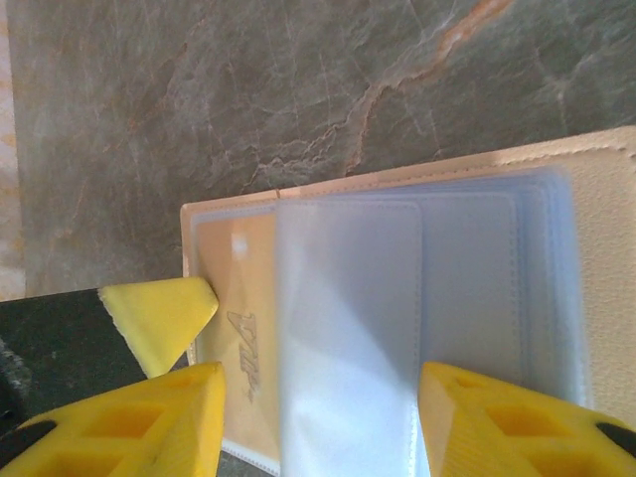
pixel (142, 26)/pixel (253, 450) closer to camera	pixel (253, 450)
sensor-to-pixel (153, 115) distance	20.3 cm
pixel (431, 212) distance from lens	9.4 cm
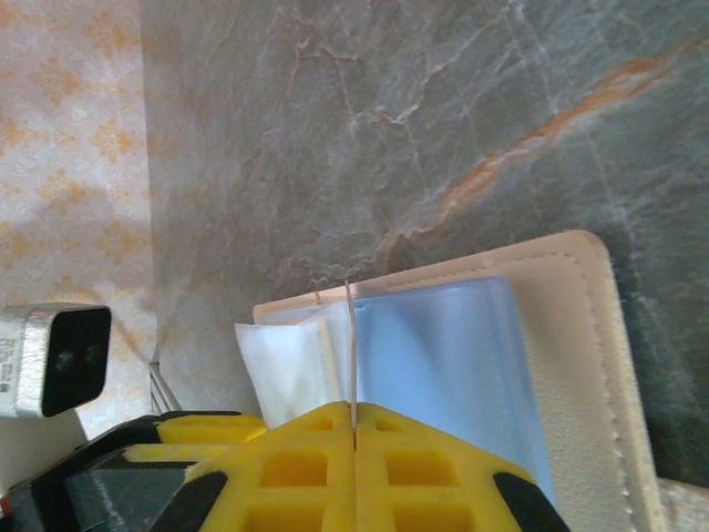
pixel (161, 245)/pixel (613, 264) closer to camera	pixel (613, 264)
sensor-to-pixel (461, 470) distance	6.5 cm
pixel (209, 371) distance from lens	32.4 cm
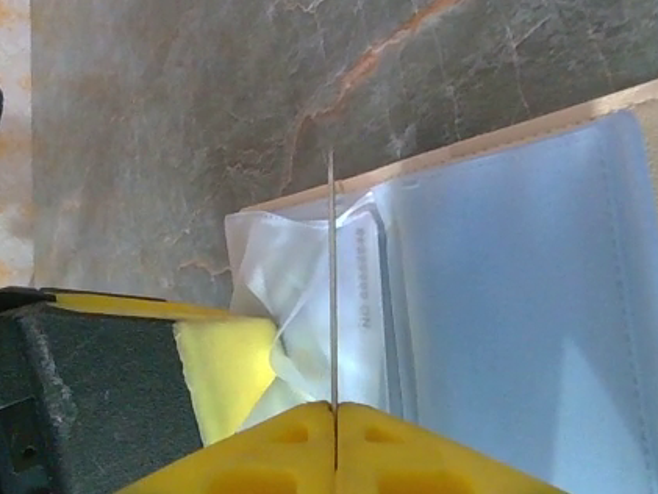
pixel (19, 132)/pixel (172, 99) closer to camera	pixel (172, 99)
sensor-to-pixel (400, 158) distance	14.9 cm
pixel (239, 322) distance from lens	16.8 cm
